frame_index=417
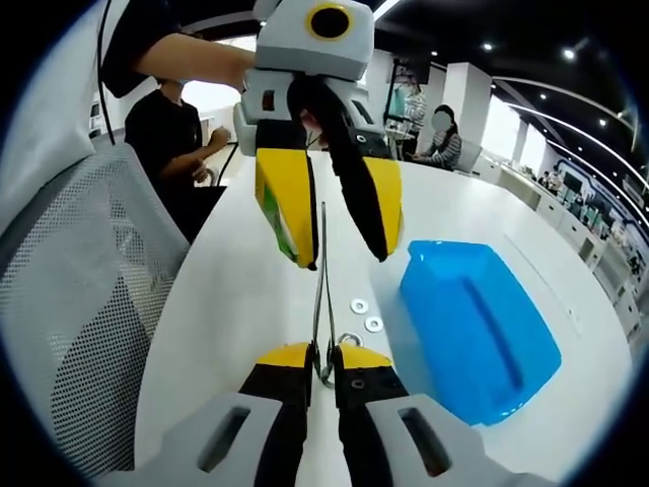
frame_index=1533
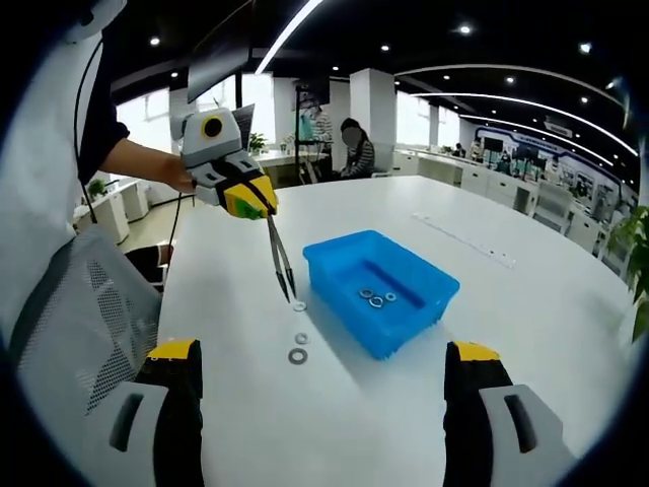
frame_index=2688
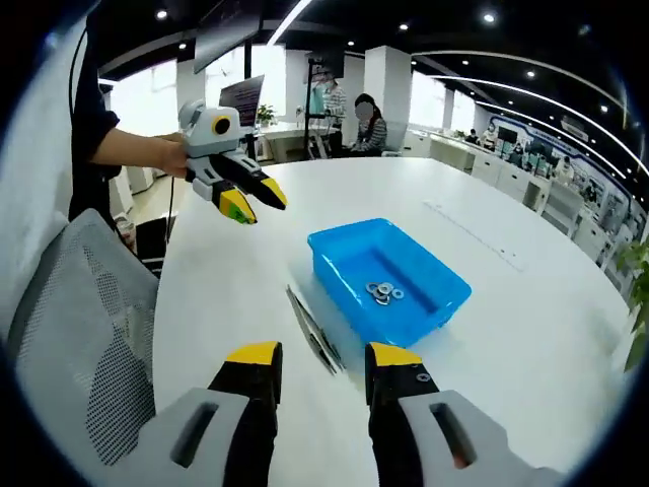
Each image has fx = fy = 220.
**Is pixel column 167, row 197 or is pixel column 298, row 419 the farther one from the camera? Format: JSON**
{"value": "pixel column 167, row 197"}

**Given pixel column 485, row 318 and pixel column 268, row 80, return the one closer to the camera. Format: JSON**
{"value": "pixel column 485, row 318"}

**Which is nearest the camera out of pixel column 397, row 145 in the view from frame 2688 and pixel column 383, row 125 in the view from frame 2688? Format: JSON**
{"value": "pixel column 383, row 125 in the view from frame 2688"}

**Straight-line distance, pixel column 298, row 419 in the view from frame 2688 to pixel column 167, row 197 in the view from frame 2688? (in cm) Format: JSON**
{"value_cm": 334.0}

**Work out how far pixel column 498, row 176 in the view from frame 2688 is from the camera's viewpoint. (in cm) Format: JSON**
{"value_cm": 172.0}

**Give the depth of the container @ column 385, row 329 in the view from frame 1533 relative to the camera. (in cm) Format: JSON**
{"value_cm": 16.3}

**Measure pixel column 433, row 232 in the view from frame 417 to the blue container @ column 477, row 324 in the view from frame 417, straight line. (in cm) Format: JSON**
{"value_cm": 17.4}

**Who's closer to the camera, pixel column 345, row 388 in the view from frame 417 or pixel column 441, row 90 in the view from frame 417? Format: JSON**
{"value": "pixel column 345, row 388 in the view from frame 417"}

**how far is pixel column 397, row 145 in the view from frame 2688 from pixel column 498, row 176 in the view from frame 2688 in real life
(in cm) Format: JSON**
{"value_cm": 127.5}

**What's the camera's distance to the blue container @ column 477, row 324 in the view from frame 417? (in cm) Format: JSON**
{"value_cm": 17.0}

